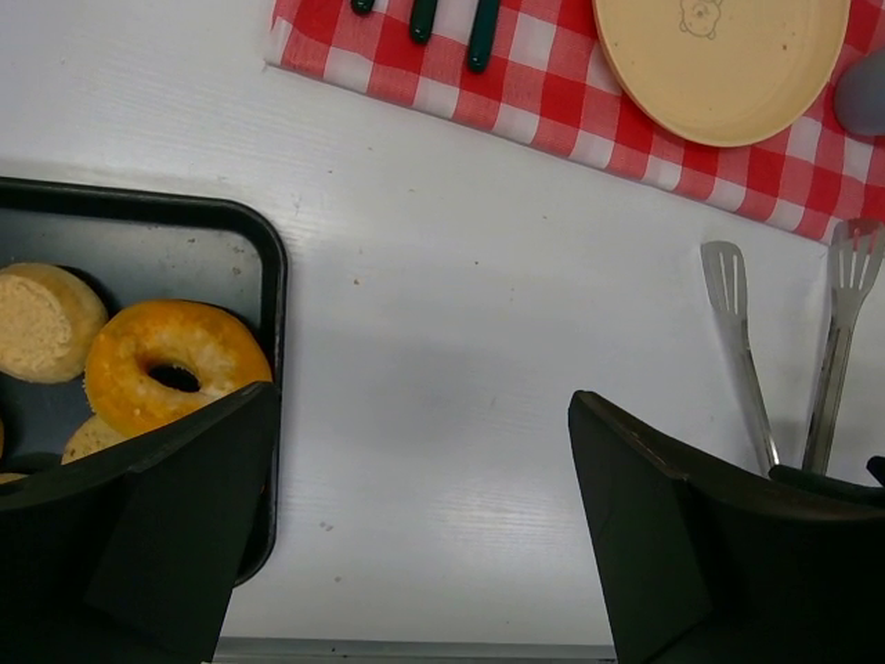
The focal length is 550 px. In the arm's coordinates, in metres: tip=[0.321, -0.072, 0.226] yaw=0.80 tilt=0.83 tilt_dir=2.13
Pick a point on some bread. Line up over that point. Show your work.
Bread: pixel (53, 317)
Where the gripper would land: (352, 335)
Error right in the picture ≈ -0.157 m
Error up in the picture ≈ 0.014 m
Picture right, in the arm's axes = (cos(yaw), sin(yaw)) = (cos(0.80), sin(0.80)) = (0.697, 0.717)
Picture up, in the arm's axes = (-sin(yaw), cos(yaw)) = (-0.717, 0.697)
Move = error right × picture right + error up × picture up = -0.157 × (0.697, 0.717) + 0.014 × (-0.717, 0.697) = (-0.119, -0.103) m
Goal = tip + move = (0.321, -0.072) + (-0.119, -0.103) = (0.202, -0.175) m
Distance to move = √((-0.119)² + (-0.103)²) = 0.157 m
Lined up already (within 0.02 m)? 0.157 ≥ 0.02, so no
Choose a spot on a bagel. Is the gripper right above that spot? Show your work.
Bagel: pixel (195, 338)
Where the gripper would land: (352, 335)
Error right in the picture ≈ -0.089 m
Error up in the picture ≈ 0.003 m
Picture right, in the arm's axes = (cos(yaw), sin(yaw)) = (cos(0.80), sin(0.80)) = (0.697, 0.717)
Picture up, in the arm's axes = (-sin(yaw), cos(yaw)) = (-0.717, 0.697)
Move = error right × picture right + error up × picture up = -0.089 × (0.697, 0.717) + 0.003 × (-0.717, 0.697) = (-0.064, -0.062) m
Goal = tip + move = (0.321, -0.072) + (-0.064, -0.062) = (0.257, -0.134) m
Distance to move = √((-0.064)² + (-0.062)²) = 0.089 m
Lined up (within 0.02 m)? 0.089 ≥ 0.02, so no
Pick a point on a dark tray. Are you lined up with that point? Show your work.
Dark tray: pixel (136, 245)
Where the gripper would land: (352, 335)
Error right in the picture ≈ -0.127 m
Error up in the picture ≈ 0.055 m
Picture right, in the arm's axes = (cos(yaw), sin(yaw)) = (cos(0.80), sin(0.80)) = (0.697, 0.717)
Picture up, in the arm's axes = (-sin(yaw), cos(yaw)) = (-0.717, 0.697)
Move = error right × picture right + error up × picture up = -0.127 × (0.697, 0.717) + 0.055 × (-0.717, 0.697) = (-0.128, -0.053) m
Goal = tip + move = (0.321, -0.072) + (-0.128, -0.053) = (0.193, -0.125) m
Distance to move = √((-0.128)² + (-0.053)²) = 0.139 m
Lined up (within 0.02 m)? 0.139 ≥ 0.02, so no
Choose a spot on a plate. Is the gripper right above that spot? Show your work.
Plate: pixel (723, 72)
Where the gripper would land: (352, 335)
Error right in the picture ≈ 0.261 m
Error up in the picture ≈ 0.186 m
Picture right, in the arm's axes = (cos(yaw), sin(yaw)) = (cos(0.80), sin(0.80)) = (0.697, 0.717)
Picture up, in the arm's axes = (-sin(yaw), cos(yaw)) = (-0.717, 0.697)
Move = error right × picture right + error up × picture up = 0.261 × (0.697, 0.717) + 0.186 × (-0.717, 0.697) = (0.049, 0.317) m
Goal = tip + move = (0.321, -0.072) + (0.049, 0.317) = (0.370, 0.245) m
Distance to move = √(0.049² + 0.317²) = 0.321 m
Lined up (within 0.02 m)? 0.321 ≥ 0.02, so no
